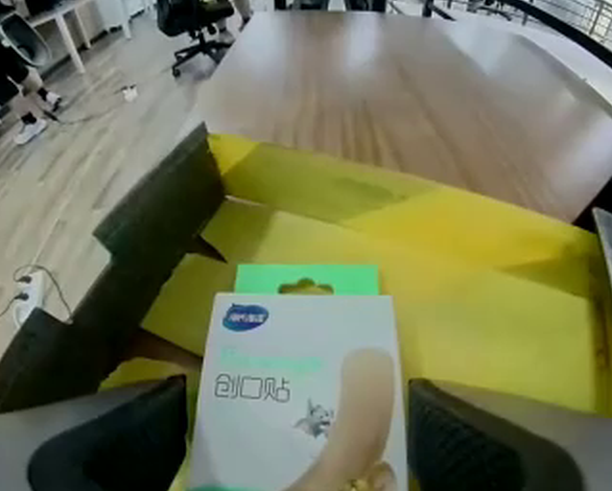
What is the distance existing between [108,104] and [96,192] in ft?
3.391

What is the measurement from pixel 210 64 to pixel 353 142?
93.70 inches

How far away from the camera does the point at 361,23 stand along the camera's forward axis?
0.418 metres

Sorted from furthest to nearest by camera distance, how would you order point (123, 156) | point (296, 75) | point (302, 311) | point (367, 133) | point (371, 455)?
1. point (123, 156)
2. point (296, 75)
3. point (367, 133)
4. point (302, 311)
5. point (371, 455)

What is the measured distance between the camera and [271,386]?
8.7 centimetres

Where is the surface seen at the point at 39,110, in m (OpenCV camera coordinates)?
(-2.147, -1.109, 1.692)

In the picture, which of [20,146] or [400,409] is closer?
[400,409]

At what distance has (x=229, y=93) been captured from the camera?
10.52 inches

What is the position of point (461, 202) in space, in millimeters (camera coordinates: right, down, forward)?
(71, -20, 125)

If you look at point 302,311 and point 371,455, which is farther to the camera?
point 302,311

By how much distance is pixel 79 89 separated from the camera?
6.481ft

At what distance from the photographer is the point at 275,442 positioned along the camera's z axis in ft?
0.255

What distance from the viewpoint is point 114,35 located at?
3.003 meters

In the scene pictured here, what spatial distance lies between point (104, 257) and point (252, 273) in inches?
45.23

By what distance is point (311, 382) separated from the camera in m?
0.088

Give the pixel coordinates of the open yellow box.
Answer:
(476, 288)

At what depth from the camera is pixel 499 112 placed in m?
0.255

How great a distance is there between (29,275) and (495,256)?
1.461 meters
